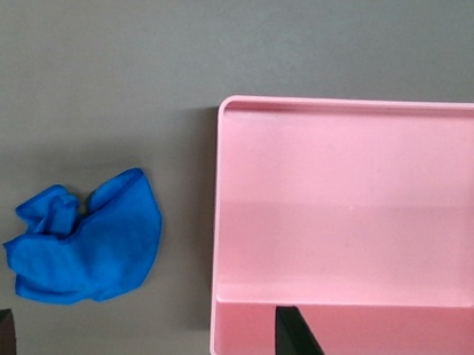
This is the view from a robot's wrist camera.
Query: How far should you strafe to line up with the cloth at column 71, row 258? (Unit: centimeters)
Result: 9.0 cm left.
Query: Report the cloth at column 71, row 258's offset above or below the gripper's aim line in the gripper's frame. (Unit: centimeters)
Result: 7.6 cm down.
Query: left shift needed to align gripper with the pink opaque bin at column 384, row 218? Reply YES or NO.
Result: NO.
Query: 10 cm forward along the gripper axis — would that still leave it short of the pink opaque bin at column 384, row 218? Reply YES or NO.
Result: YES.
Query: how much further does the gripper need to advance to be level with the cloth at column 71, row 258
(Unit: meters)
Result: 0.273 m.
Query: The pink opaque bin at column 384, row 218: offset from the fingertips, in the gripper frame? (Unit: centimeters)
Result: 24.3 cm right; 4.7 cm down; 31.3 cm forward.
